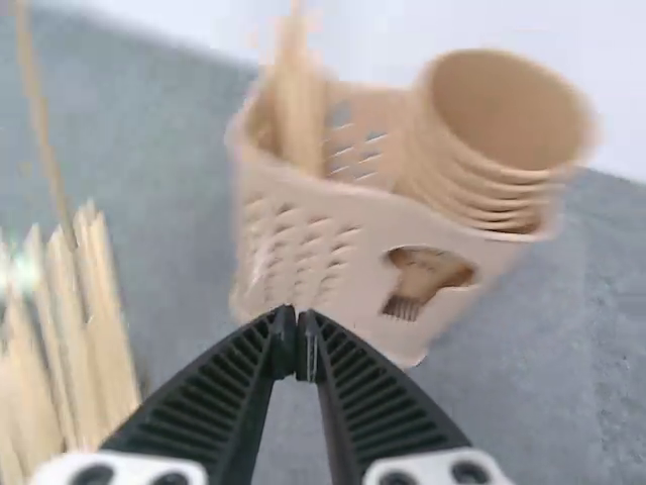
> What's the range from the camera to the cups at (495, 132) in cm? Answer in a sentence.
The range from the camera to the cups at (495, 132) is 22cm.
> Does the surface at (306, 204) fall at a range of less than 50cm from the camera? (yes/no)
Yes
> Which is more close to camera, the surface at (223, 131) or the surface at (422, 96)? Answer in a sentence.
The surface at (223, 131) and the surface at (422, 96) differ in depth, and the closer of them is the surface at (422, 96).
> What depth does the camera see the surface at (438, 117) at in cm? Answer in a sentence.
Relative to the camera, the surface at (438, 117) sits at a depth of 22cm.
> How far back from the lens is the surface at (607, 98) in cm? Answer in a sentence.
The z-distance from the camera to the surface at (607, 98) is 44cm.
